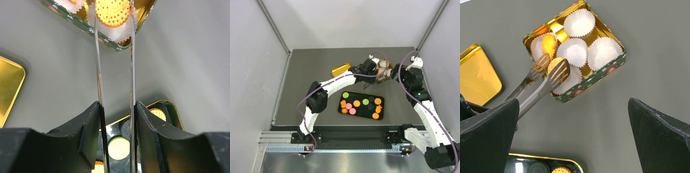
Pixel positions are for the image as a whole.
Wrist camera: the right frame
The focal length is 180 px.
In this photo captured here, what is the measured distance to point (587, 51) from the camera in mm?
383

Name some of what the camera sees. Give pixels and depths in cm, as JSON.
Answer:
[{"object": "tin", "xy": [596, 75], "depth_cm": 35.9}]

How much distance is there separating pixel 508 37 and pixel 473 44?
100 millimetres

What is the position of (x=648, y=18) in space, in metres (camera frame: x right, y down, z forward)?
(0.162, -0.149, 0.397)

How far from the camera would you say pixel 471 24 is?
539mm

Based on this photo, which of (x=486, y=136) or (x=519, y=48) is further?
(x=519, y=48)

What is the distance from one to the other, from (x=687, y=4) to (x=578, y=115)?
0.333 meters

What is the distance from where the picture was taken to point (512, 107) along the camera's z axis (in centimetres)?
13.7

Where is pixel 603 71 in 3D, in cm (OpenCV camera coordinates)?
(5.5, -2.9, 35.9)

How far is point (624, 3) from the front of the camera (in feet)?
1.385

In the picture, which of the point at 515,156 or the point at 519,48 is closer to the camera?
the point at 515,156

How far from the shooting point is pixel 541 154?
38.2 cm

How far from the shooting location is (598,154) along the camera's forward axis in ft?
1.161

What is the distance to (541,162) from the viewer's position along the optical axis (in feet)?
1.199

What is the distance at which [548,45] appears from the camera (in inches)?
16.62

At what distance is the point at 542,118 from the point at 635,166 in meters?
0.204

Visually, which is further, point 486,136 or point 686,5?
point 686,5

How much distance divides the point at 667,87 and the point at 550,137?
25.2 centimetres
